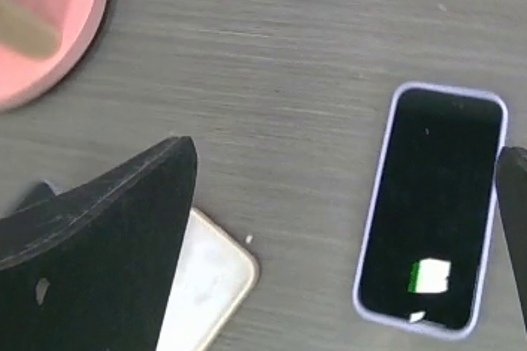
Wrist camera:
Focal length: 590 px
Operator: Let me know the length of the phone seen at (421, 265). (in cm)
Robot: About 15.1 cm
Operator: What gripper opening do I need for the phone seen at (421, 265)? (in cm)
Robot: About 7.4 cm
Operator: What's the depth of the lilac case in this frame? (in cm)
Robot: About 34.0 cm
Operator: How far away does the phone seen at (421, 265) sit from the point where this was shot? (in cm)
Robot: About 34.9 cm
